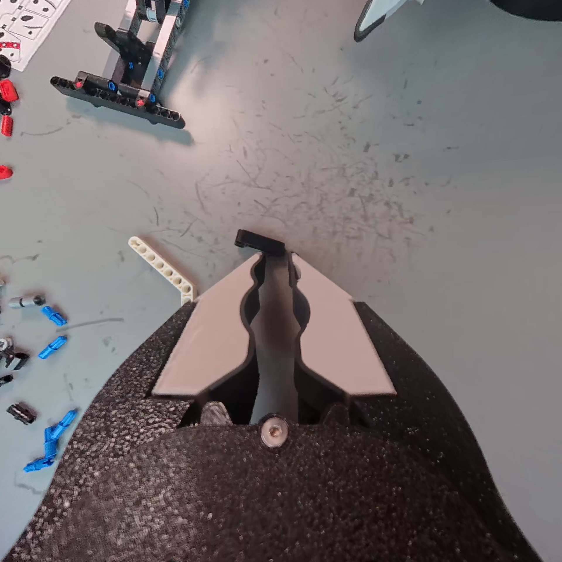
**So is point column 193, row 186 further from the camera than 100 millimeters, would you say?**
yep

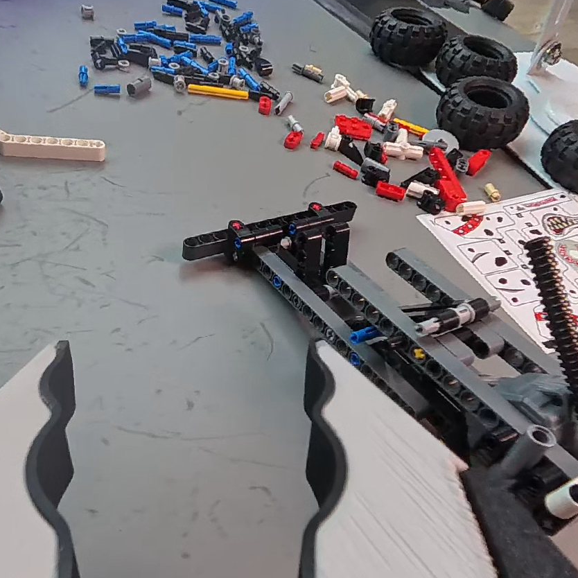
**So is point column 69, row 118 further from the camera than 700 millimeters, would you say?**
nope

